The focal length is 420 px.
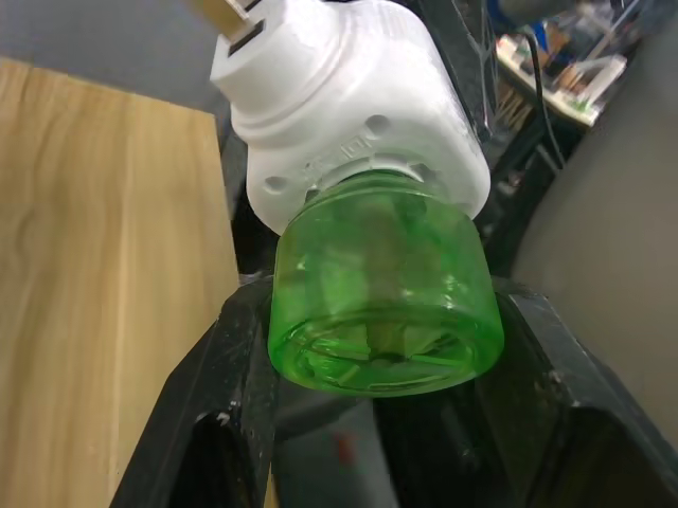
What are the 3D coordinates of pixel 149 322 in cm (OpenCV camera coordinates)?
(-11.5, 4.2, 25.4)

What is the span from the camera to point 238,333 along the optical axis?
0.068 metres

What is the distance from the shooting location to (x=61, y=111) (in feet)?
1.156

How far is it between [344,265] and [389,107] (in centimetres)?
3.3

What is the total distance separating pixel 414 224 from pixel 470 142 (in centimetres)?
3.1

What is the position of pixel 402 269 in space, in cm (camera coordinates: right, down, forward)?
(1.0, 0.3, 6.6)

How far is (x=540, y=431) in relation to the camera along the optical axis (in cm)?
6.2

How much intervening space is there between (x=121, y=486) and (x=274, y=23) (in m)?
0.084

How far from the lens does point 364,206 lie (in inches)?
2.83

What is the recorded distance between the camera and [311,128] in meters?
0.083

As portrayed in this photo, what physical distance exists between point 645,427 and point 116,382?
231 mm

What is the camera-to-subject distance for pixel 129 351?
234 millimetres

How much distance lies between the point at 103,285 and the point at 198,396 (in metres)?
0.234

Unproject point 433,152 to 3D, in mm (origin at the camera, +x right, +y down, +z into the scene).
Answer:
(20, -21, 86)

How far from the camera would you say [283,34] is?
0.082m

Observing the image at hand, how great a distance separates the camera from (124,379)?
221mm

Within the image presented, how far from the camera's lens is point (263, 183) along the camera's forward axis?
91 millimetres

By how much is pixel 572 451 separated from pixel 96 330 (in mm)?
244
